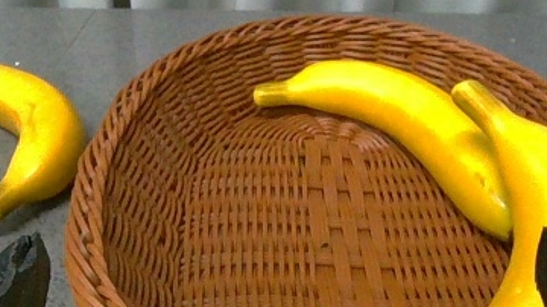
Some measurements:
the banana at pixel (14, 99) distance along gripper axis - 10.5in.
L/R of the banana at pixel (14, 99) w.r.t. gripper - Left.
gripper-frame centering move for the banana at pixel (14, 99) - 5.7in left; 4.7in down.
